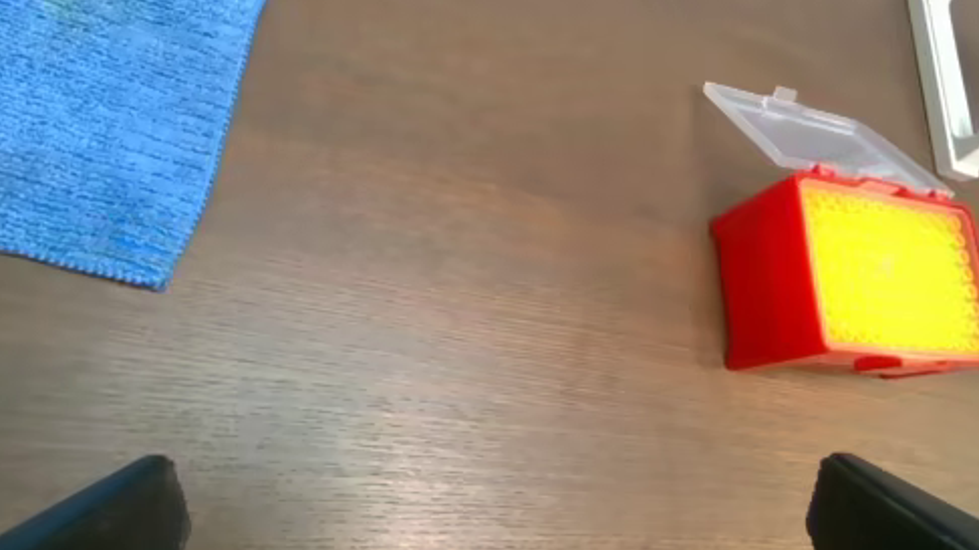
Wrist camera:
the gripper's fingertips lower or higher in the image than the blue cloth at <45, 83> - lower
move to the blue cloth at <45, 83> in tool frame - left by 6.8 inches; up by 1.0 inches; forward by 6.4 inches
